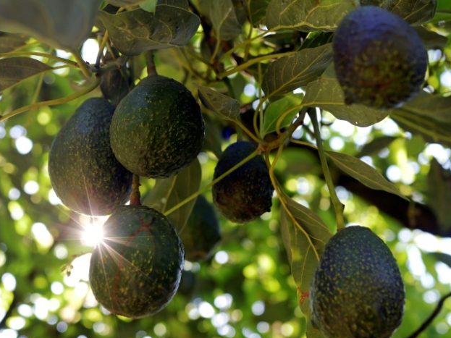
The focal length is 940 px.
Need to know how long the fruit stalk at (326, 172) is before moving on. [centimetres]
10.1 centimeters

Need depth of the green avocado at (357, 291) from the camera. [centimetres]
68.6 centimeters

